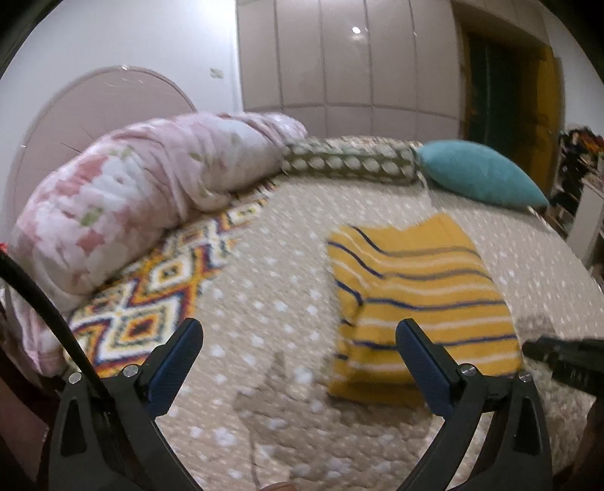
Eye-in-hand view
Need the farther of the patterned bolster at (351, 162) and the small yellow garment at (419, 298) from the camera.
patterned bolster
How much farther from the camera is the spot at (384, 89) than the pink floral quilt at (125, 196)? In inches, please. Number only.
48.1
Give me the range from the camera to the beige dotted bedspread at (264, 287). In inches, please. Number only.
11.8
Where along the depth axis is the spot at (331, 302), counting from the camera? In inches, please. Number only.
10.8
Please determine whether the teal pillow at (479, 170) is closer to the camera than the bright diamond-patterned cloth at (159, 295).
nope
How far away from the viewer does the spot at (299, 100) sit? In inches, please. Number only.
70.7
